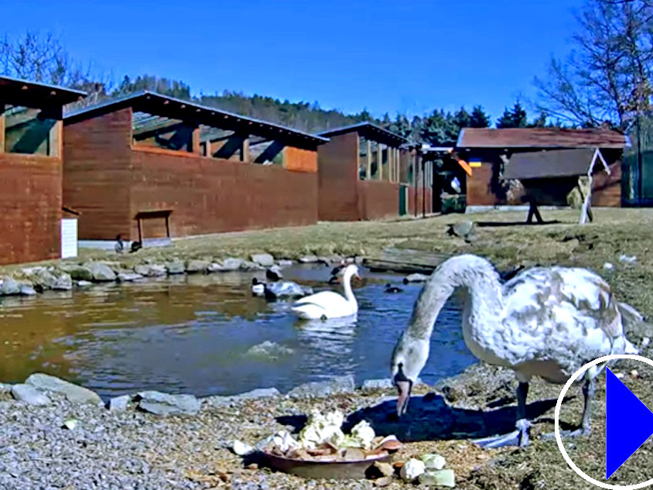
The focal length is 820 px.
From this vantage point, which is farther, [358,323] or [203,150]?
[203,150]

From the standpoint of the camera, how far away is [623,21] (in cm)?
3539

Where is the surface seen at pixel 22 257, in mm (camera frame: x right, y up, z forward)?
(-6998, -284, 18927)

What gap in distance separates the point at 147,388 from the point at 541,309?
4.50 metres

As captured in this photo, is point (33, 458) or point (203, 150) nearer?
point (33, 458)

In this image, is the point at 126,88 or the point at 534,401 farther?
the point at 126,88

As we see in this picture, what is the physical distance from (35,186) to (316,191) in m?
17.8

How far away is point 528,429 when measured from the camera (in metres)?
4.86

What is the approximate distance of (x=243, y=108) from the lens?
218ft

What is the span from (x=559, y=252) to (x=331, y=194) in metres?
21.9

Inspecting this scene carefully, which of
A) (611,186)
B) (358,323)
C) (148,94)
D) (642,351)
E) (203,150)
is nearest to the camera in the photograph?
(642,351)

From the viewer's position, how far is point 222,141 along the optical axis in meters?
28.6

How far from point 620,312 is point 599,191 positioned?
32559mm

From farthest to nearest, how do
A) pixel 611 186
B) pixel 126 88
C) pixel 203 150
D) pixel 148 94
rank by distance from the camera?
pixel 126 88 → pixel 611 186 → pixel 203 150 → pixel 148 94

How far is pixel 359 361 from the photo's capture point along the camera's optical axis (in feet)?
30.3

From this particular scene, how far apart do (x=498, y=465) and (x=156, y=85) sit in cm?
5690

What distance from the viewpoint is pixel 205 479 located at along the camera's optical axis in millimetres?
4380

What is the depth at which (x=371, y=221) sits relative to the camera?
3779cm

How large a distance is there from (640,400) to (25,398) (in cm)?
458

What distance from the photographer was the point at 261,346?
9833 mm

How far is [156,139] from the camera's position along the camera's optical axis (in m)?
24.6

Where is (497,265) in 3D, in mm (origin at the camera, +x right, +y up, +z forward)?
(3440, -405, 16638)

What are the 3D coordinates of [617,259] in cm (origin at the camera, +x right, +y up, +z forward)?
(504, -25, 1432)
